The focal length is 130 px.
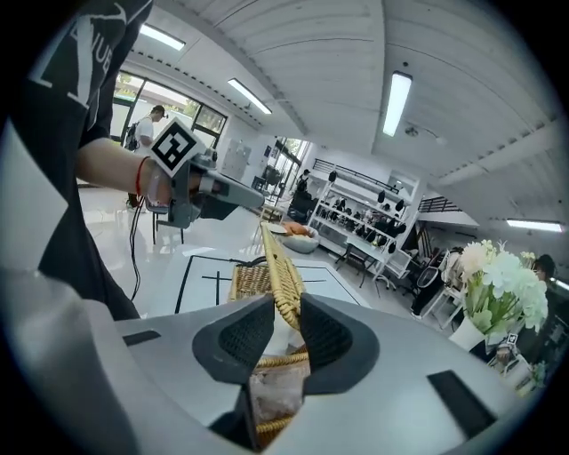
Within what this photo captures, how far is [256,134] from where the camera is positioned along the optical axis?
436.1 cm

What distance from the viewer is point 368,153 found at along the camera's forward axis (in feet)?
9.467

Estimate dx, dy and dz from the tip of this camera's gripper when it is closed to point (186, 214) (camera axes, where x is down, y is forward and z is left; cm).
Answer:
(-7.8, 8.3, 16.0)

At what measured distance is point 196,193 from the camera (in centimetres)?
18.8

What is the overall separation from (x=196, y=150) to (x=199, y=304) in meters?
0.273

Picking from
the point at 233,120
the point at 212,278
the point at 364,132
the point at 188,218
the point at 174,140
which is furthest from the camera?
the point at 233,120

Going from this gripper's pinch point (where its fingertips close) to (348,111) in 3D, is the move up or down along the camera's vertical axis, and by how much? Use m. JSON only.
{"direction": "up", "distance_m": 2.313}

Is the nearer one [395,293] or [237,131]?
[395,293]

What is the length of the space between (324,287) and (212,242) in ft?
6.541

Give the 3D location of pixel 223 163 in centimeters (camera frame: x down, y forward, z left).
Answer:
(-194.4, 351.0, 188.4)

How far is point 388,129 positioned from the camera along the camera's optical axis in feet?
4.797

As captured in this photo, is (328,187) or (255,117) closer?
(328,187)

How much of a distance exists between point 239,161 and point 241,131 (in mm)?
1100

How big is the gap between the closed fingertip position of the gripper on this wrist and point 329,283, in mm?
423

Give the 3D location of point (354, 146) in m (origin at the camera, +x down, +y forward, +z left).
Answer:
(-2.222, 3.012, -1.773)

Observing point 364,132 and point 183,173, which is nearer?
point 183,173

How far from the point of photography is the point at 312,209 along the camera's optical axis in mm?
3624

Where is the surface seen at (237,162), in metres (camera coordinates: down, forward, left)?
(-2.172, 3.899, 1.593)

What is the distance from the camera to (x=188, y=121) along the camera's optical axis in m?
2.590

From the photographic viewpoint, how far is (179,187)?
0.162 metres

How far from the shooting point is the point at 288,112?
2.591 meters

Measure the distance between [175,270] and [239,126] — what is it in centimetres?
506.6

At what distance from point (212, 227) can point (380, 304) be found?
10.817 feet

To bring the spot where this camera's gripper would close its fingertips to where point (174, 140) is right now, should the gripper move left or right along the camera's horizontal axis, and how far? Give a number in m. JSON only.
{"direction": "left", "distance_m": 0.154}

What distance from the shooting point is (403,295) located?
2.411m

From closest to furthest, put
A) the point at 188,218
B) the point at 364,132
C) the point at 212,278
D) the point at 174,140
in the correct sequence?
the point at 174,140 < the point at 188,218 < the point at 212,278 < the point at 364,132

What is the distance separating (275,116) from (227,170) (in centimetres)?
215.1
